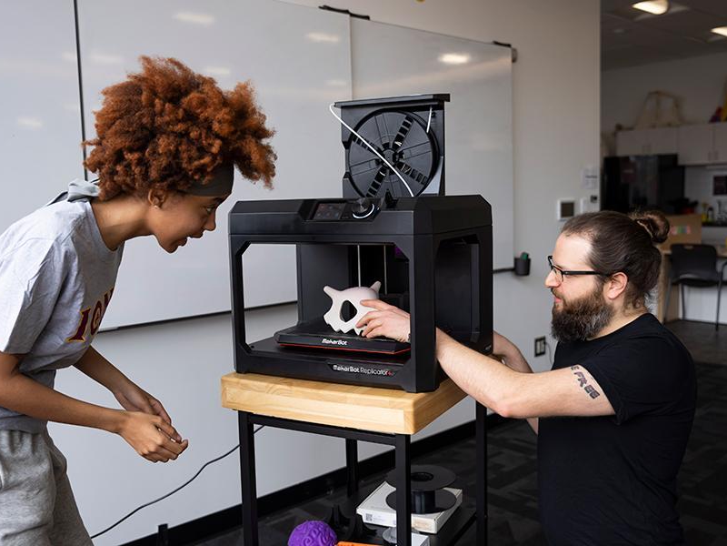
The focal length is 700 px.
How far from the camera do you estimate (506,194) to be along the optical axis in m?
3.60

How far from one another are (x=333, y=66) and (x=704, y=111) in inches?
235

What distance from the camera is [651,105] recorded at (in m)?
7.63

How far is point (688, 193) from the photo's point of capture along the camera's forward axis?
7.56 meters

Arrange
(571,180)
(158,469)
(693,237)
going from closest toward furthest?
(158,469) < (571,180) < (693,237)

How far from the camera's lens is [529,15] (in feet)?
12.1

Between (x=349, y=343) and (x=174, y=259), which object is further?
(x=174, y=259)

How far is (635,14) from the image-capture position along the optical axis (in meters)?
5.32

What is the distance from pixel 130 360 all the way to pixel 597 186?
3034 mm

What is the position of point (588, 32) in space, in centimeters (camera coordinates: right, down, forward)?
(130, -139, 406)

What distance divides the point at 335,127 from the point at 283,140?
27 cm

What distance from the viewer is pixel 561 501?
1.49 meters

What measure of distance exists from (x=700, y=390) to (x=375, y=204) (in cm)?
384

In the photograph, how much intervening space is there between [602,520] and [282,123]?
178 cm

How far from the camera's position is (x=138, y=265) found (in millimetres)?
2260

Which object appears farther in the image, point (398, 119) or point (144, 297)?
point (144, 297)

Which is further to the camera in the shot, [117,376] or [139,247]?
[139,247]

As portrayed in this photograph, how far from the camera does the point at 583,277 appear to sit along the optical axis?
1.49 meters

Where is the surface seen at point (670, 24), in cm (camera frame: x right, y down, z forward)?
(252, -204, 575)

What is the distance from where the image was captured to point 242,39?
2.47 meters

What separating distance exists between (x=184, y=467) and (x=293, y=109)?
53.9 inches

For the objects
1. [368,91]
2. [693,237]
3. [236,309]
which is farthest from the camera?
[693,237]

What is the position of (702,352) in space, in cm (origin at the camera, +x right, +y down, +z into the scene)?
(255, 60, 529)
